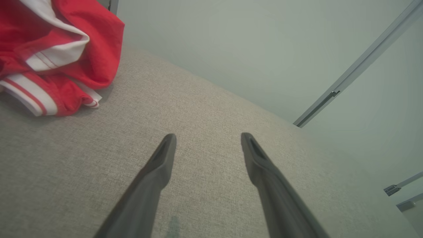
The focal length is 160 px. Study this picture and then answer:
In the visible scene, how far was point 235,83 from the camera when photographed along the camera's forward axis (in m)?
0.728

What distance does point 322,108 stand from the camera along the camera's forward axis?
0.779 metres

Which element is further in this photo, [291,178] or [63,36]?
[291,178]

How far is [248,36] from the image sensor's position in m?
0.613

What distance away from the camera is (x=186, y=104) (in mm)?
298

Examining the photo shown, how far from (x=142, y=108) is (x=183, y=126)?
6.5 cm

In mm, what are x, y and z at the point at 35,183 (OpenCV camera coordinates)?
(-150, 60, 132)

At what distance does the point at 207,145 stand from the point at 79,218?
15.9 cm

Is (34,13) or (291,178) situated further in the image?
(291,178)

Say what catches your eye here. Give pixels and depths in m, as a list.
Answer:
- garment (56,56): 0.145 m

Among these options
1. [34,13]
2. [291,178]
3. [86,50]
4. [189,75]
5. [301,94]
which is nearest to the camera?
[34,13]

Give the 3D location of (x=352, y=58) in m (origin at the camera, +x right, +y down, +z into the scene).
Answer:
(0.579, -0.223, 0.636)

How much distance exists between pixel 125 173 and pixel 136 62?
0.796 ft

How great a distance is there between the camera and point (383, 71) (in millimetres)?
658

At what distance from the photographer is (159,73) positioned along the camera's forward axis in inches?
13.60

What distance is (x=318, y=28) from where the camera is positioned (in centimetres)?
58.1

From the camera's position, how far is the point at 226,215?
185mm

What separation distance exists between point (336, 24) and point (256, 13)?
11.68 inches
